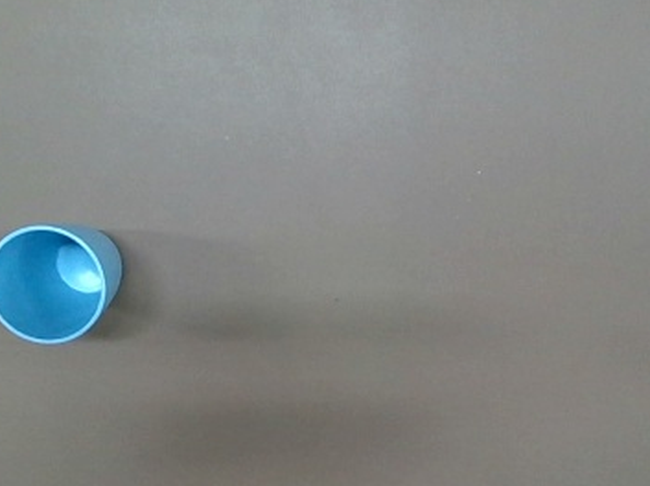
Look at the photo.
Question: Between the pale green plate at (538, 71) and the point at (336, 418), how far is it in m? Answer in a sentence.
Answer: No pale green plate in view, so I can't say.

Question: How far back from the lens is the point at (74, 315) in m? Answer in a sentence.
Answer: The estimated depth of the point at (74, 315) from the camera is 0.528 meters.

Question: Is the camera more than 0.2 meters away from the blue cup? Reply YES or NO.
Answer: YES

